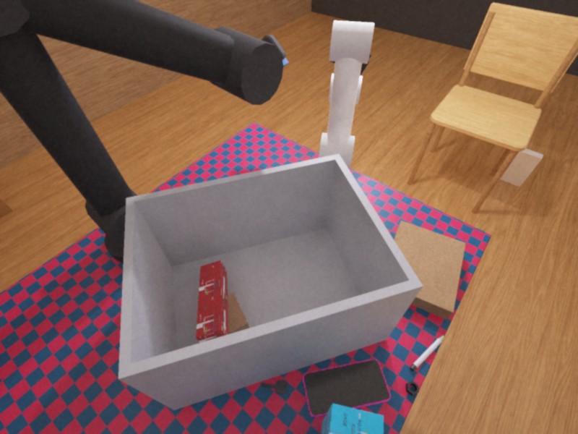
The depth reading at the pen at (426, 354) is 575 mm.
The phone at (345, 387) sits 541 mm from the camera.
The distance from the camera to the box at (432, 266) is 662 mm.
